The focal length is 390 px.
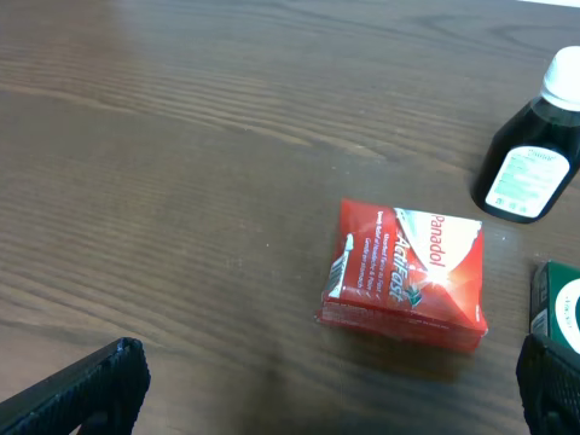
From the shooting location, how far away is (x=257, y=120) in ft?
1.121

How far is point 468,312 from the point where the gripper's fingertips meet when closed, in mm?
127

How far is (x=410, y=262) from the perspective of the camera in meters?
0.205

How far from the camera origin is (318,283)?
0.784ft

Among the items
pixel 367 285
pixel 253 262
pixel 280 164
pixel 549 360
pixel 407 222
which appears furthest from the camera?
pixel 280 164

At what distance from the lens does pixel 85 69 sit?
1.331 ft

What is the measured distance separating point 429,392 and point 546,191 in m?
0.142

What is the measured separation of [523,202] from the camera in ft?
0.797

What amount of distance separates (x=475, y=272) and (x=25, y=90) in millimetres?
418

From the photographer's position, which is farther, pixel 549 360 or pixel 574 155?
pixel 574 155

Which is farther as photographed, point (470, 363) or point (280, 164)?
point (280, 164)

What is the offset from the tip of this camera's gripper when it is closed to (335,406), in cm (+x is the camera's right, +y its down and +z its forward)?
(1.6, 6.1, 10.0)

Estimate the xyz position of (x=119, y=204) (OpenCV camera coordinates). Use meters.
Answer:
(-0.120, -0.009, 0.288)

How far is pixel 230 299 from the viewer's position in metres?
0.236

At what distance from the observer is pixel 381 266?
0.205 m

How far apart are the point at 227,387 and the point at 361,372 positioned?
7.0 cm

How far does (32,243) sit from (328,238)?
7.65 inches

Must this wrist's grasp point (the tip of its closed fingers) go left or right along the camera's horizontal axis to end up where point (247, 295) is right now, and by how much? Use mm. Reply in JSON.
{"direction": "left", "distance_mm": 32}

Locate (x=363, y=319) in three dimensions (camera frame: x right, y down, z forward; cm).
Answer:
(3.9, 5.4, 20.7)

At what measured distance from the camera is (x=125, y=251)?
0.262 meters

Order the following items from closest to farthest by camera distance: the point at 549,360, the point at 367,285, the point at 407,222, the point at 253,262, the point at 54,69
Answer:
the point at 549,360
the point at 367,285
the point at 407,222
the point at 253,262
the point at 54,69

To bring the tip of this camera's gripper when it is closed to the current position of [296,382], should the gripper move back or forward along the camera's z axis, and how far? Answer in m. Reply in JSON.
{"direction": "forward", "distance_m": 0.109}

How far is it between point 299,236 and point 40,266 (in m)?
0.164

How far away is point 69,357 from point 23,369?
23 mm

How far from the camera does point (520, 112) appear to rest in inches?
8.66

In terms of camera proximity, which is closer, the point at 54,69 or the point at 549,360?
the point at 549,360

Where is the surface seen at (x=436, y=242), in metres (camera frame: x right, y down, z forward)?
(0.082, 0.014, 0.212)
